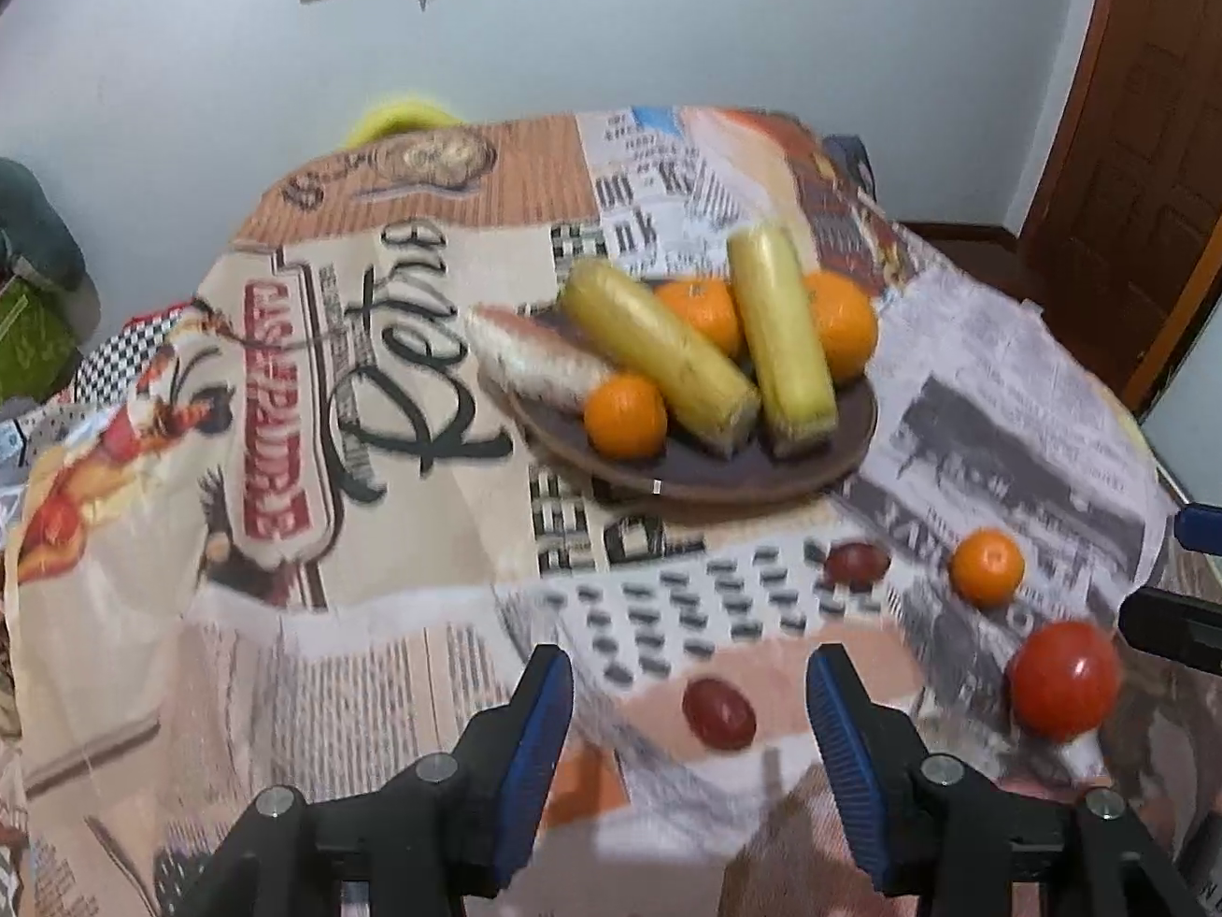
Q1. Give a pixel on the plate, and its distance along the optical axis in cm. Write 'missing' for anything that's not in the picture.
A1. (692, 480), 24.2 cm

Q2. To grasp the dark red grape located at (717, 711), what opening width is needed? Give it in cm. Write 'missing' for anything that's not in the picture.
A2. 2.4

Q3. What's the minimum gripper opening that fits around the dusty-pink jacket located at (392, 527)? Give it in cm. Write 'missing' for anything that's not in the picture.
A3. missing

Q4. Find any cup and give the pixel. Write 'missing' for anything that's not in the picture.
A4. missing

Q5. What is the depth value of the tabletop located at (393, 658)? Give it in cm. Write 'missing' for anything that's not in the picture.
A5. 19.3

